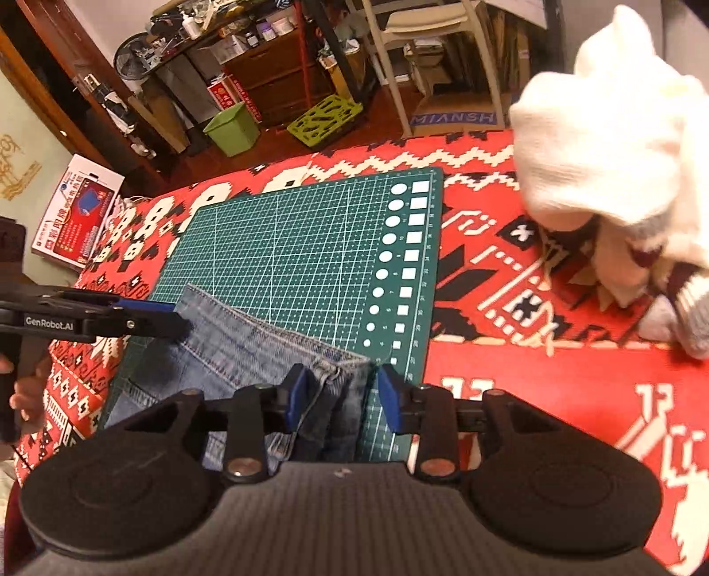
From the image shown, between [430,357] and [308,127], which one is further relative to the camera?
[308,127]

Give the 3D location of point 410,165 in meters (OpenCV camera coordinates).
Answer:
(0.065, -0.115, 0.281)

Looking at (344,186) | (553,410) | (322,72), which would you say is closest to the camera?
(553,410)

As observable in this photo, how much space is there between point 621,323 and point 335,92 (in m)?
1.71

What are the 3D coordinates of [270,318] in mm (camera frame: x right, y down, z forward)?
(-52, 21, 241)

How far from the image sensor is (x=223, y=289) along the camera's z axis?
28.1 centimetres

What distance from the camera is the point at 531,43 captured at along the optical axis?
0.92 metres

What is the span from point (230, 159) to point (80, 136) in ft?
3.00

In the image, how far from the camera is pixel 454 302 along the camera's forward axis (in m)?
0.19

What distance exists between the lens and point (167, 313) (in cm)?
21.6

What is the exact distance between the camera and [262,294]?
259 millimetres

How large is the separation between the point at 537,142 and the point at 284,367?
0.580 ft

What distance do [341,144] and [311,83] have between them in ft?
1.43

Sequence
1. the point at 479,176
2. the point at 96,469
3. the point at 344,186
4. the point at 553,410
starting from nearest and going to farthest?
the point at 96,469, the point at 553,410, the point at 479,176, the point at 344,186

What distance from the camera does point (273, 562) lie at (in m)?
0.03

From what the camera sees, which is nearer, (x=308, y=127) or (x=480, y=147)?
(x=480, y=147)

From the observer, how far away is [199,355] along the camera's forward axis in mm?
209

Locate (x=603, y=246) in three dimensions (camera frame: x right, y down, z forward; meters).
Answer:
(0.138, -0.023, 0.131)

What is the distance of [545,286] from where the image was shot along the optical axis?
17.2 cm

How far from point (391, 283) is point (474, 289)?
55mm

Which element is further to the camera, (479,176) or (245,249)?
(245,249)

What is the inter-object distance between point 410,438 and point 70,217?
5.611 feet

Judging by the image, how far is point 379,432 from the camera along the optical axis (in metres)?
0.17
